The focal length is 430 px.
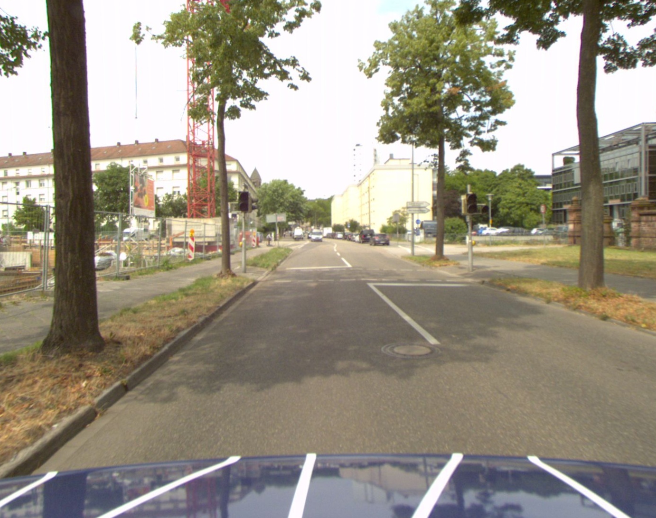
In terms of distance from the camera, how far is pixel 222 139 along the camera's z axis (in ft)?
41.9

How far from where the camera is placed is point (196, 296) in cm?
1033

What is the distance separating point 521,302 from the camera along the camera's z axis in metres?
10.1

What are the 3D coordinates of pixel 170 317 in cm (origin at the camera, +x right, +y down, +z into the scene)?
(-292, 106, 790)

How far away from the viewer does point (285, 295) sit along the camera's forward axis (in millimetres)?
11744

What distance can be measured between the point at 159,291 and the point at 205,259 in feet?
37.7

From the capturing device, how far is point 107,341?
19.6 ft

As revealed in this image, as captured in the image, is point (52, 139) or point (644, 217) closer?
point (52, 139)

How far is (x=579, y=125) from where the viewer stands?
924 centimetres

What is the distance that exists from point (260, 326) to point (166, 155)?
255ft

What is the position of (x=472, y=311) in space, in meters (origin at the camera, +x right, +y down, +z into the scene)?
(2.84, 1.04, 8.77)

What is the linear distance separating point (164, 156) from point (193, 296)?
247 feet

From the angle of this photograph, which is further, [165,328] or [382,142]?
[382,142]

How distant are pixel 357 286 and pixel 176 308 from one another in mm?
5481

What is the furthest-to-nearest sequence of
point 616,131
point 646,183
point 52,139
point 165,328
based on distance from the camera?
point 616,131
point 646,183
point 165,328
point 52,139

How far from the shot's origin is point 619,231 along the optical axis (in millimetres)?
28849

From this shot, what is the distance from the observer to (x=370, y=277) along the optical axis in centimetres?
1506

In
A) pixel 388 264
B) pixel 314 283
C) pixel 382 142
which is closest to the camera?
pixel 314 283

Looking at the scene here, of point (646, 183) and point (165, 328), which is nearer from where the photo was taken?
point (165, 328)

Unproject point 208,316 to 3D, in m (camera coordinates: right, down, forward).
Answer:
(-2.31, 1.07, 8.18)

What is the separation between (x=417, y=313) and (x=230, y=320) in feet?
12.0

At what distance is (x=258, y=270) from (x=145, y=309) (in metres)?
10.0

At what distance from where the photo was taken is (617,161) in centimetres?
7149
